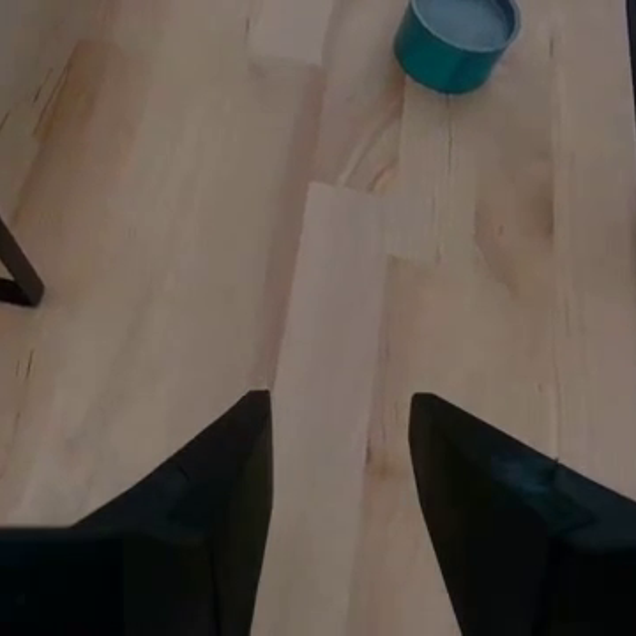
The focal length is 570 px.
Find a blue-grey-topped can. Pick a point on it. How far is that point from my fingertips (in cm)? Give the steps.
Where the fingertips would meet: at (350, 423), depth ≈ 11.0 cm
Blue-grey-topped can: at (456, 34), depth ≈ 32.4 cm
Ahead = object depth - fingertip depth = 32.4 - 11.0 = 21.4 cm
Right of the fingertips ≈ 8.1 cm
Down from the fingertips ≈ -18.4 cm
Straight-line distance = √(ahead² + right² + down²) = √(21.4² + 8.1² + (-18.4)²) = 29.4 cm
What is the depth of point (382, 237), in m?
0.298
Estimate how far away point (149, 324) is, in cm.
26.3
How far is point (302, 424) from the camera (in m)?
0.258
